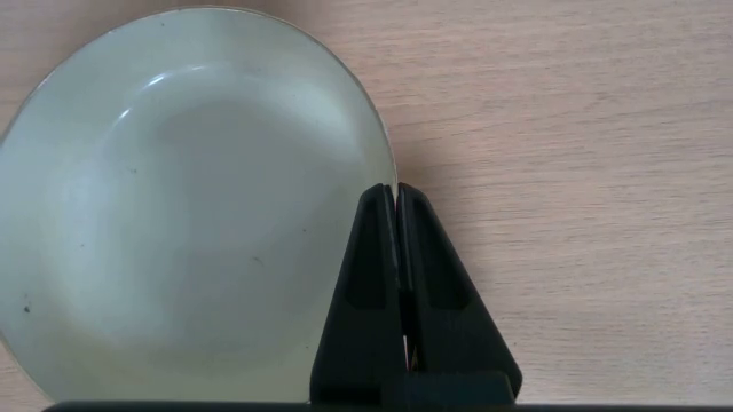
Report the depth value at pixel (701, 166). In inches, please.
Somewhere near 6.3 inches.
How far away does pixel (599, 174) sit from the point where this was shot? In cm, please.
Estimated at 16.4 centimetres.
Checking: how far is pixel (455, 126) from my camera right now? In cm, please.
I'd say 17.5 centimetres.
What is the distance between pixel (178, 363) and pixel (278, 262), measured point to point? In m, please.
About 0.059 metres, straight-line.
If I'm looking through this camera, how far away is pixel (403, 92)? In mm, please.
180 millimetres, roughly.
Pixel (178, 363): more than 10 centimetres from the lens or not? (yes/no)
Yes
